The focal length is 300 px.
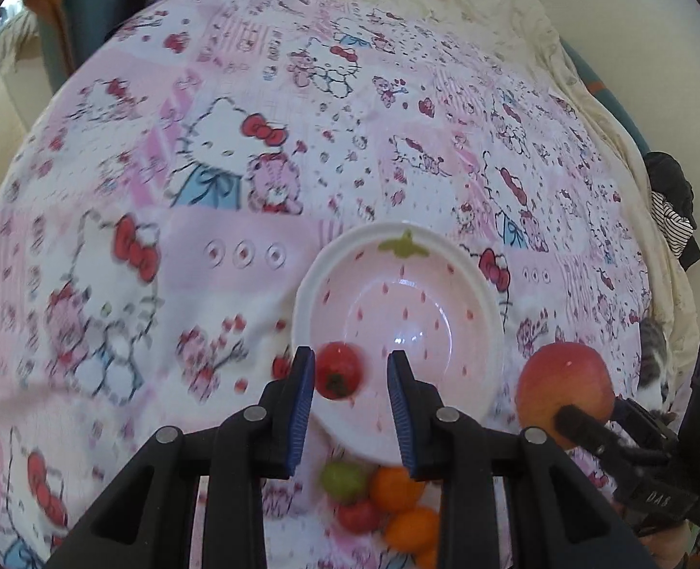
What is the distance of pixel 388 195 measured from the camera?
26.7cm

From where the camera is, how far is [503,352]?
256 millimetres

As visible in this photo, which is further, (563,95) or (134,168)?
(563,95)

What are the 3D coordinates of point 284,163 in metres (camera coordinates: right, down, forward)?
(-0.055, -0.100, 0.230)

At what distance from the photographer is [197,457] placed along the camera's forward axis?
6.1 cm

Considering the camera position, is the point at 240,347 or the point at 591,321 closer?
the point at 240,347

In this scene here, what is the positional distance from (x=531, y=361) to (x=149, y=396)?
0.260m

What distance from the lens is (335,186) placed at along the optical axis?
24.9cm

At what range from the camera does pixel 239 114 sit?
0.768 feet

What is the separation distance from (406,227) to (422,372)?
128mm

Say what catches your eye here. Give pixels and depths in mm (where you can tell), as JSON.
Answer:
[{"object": "small red tomato", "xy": [338, 370]}, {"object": "green fruit", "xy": [343, 478], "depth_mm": 171}, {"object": "pink strawberry-print plate", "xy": [486, 311], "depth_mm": 269}, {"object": "cat", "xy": [655, 355]}, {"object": "Hello Kitty sheet", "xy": [203, 190], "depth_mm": 191}]

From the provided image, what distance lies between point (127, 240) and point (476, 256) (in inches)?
12.12

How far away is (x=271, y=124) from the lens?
0.800ft

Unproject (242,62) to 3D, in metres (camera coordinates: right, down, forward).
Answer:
(-0.119, -0.245, 0.245)

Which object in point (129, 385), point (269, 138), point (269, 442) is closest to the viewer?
point (269, 442)

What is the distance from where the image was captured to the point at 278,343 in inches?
7.97

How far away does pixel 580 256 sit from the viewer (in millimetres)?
368
